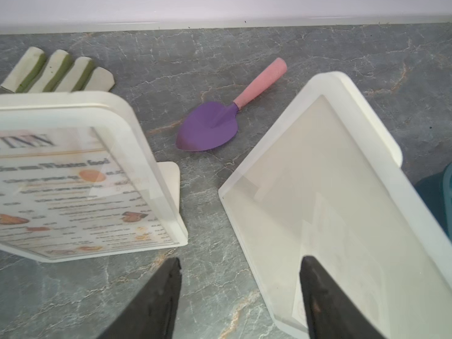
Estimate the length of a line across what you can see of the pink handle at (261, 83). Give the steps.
Real size: about 10.2 cm
Endpoints: (237, 106), (284, 62)
Apparent size = sqrt((284 - 237)^2 + (106 - 62)^2) = 64 px
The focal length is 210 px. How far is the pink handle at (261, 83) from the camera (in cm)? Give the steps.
Distance = focal length * real size / apparent size = 210 * 10.2 / 64 = 33.5 cm
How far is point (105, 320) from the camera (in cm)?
23.7
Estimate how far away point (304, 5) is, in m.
0.416
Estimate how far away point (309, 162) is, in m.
0.135
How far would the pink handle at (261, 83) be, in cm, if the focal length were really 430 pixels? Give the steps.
Distance = focal length * real size / apparent size = 430 * 10.2 / 64 = 68.5 cm
